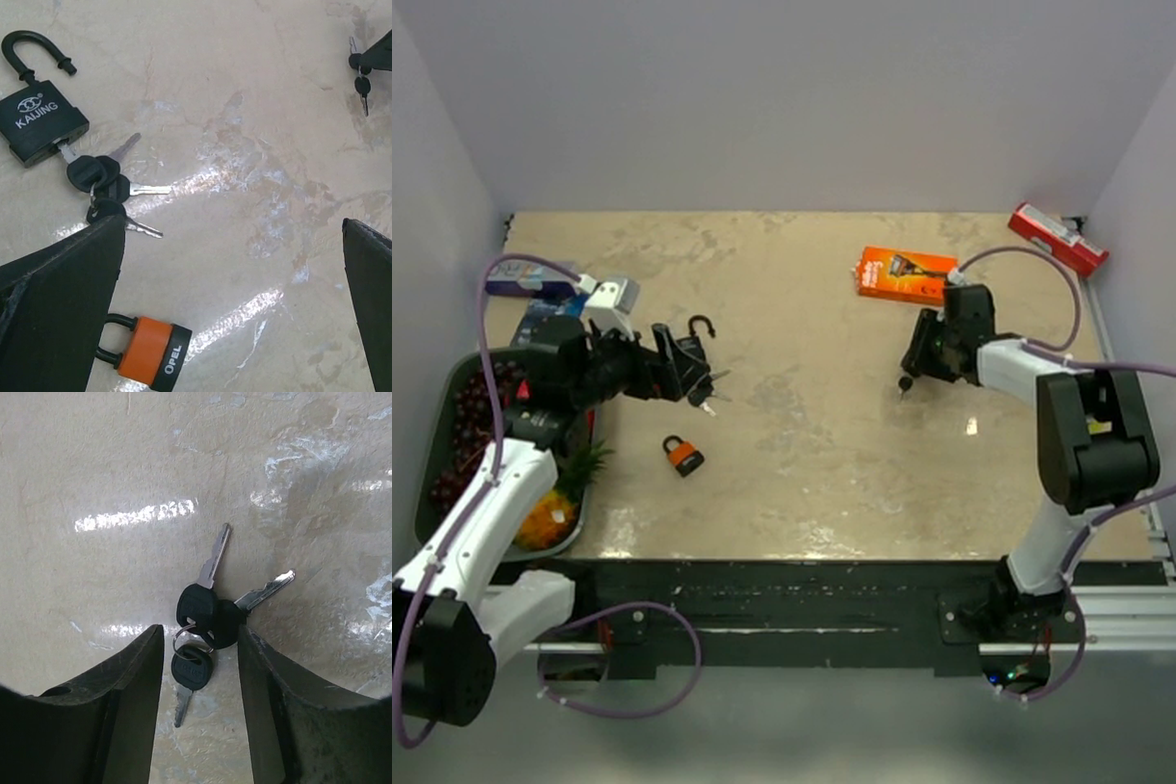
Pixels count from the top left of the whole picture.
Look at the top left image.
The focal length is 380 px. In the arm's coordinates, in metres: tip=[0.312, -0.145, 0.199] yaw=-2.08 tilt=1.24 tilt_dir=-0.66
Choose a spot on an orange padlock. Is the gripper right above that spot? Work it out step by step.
Orange padlock: at (152, 358)
Going straight down, the gripper lands at: (144, 267)
Gap right in the image ≈ 0.008 m
Gap up in the image ≈ -0.065 m
Image right, in the arm's axes = (cos(yaw), sin(yaw)) = (cos(-2.08), sin(-2.08)) = (-0.487, -0.873)
Image up, in the arm's axes = (-sin(yaw), cos(yaw)) = (0.873, -0.487)
Move = gap right × image right + gap up × image up = 0.008 × (-0.487, -0.873) + (-0.065) × (0.873, -0.487) = (-0.061, 0.025) m
New position = tip + move = (0.312, -0.145) + (-0.061, 0.025) = (0.251, -0.120) m
Length of the move = √((-0.061)² + 0.025²) = 0.066 m
Lined up (within 0.02 m)? 0.066 ≥ 0.02, so no
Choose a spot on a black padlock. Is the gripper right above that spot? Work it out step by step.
Black padlock: at (38, 117)
Going straight down, the gripper lands at: (144, 267)
Gap right in the image ≈ -0.095 m
Gap up in the image ≈ 0.100 m
Image right, in the arm's axes = (cos(yaw), sin(yaw)) = (cos(-2.08), sin(-2.08)) = (-0.487, -0.873)
Image up, in the arm's axes = (-sin(yaw), cos(yaw)) = (0.873, -0.487)
Move = gap right × image right + gap up × image up = -0.095 × (-0.487, -0.873) + 0.100 × (0.873, -0.487) = (0.134, 0.034) m
New position = tip + move = (0.312, -0.145) + (0.134, 0.034) = (0.446, -0.111) m
Length of the move = √(0.134² + 0.034²) = 0.138 m
Lined up (within 0.02 m)? 0.138 ≥ 0.02, so no
